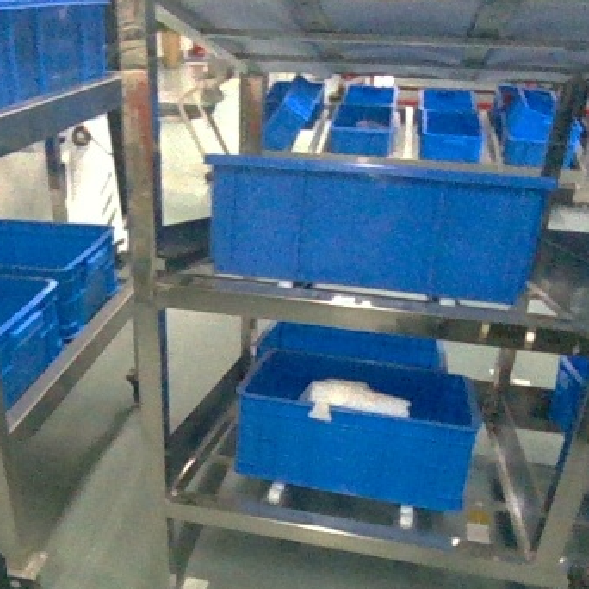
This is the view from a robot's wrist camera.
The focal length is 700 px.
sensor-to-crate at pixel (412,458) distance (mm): 1203
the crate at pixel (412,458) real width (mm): 404
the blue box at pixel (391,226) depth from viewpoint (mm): 968
